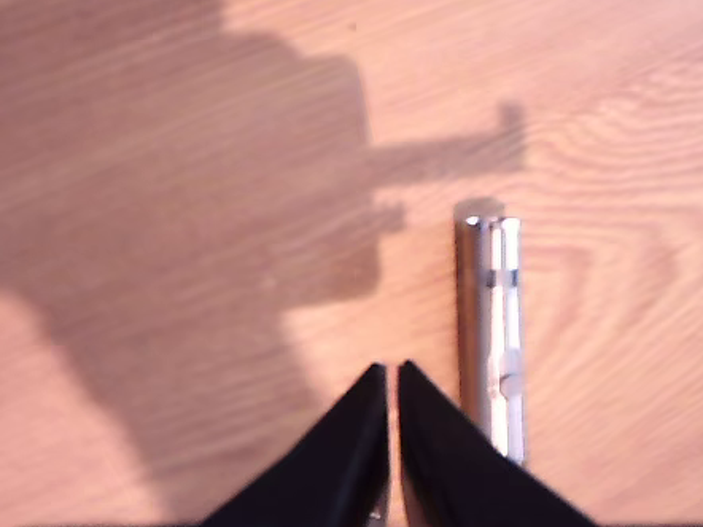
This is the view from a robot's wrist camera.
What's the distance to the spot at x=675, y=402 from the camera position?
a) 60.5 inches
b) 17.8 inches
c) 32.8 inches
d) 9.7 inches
d) 9.7 inches
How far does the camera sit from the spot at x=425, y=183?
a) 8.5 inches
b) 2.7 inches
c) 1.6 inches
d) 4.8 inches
a) 8.5 inches
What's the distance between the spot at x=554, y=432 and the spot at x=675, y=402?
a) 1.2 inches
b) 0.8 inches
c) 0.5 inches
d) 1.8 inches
d) 1.8 inches
